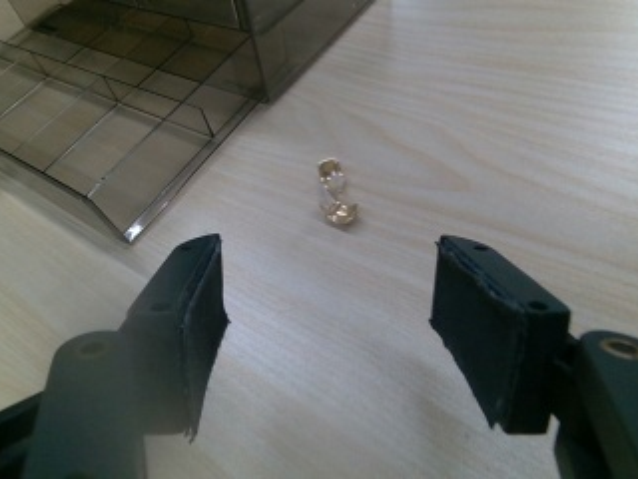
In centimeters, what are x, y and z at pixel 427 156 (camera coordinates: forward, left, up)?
(18.7, -4.6, 3.5)

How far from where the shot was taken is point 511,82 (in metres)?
0.207

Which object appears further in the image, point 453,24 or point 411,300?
point 453,24

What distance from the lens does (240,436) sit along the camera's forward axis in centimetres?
12.9

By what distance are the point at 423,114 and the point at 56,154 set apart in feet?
0.608

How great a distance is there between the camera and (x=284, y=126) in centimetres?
20.8

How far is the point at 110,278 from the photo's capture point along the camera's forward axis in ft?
0.552

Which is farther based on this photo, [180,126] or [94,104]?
[94,104]

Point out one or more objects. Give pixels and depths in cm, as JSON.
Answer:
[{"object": "earrings", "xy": [333, 194], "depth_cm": 18.0}]

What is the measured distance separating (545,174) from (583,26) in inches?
4.12

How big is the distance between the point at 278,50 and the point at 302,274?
115mm

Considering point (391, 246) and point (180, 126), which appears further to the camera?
point (180, 126)

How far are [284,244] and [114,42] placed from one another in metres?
0.205

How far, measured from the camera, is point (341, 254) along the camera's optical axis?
16.3 centimetres

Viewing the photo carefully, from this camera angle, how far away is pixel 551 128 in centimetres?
18.8

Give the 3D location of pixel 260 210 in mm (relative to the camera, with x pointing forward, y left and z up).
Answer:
(180, 25, 12)

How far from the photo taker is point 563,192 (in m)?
0.168

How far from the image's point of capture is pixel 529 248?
0.156 m
